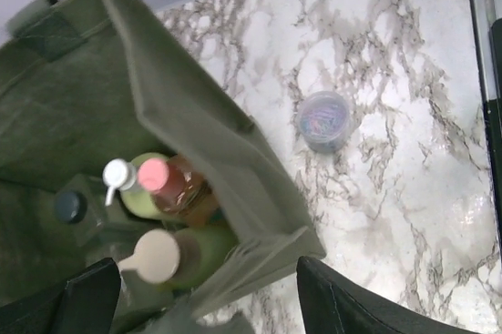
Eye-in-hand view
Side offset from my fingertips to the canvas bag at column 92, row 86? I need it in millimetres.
left: 103 millimetres

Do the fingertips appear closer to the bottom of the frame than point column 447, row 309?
no

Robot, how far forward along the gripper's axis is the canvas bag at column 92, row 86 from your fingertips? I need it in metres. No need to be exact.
0.20 metres

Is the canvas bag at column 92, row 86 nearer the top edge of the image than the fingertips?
yes

